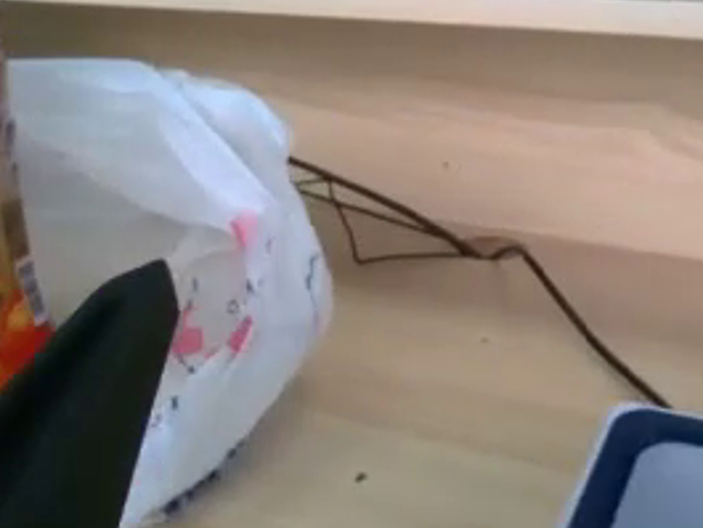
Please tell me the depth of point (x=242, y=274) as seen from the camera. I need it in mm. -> 501 mm
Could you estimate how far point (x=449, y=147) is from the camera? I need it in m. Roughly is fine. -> 0.66 m
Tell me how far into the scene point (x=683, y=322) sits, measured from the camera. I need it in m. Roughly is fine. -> 0.51 m
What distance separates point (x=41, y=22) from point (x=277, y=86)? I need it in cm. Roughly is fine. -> 24 cm
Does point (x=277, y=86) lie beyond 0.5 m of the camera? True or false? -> true
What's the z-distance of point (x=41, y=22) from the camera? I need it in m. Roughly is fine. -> 0.82 m
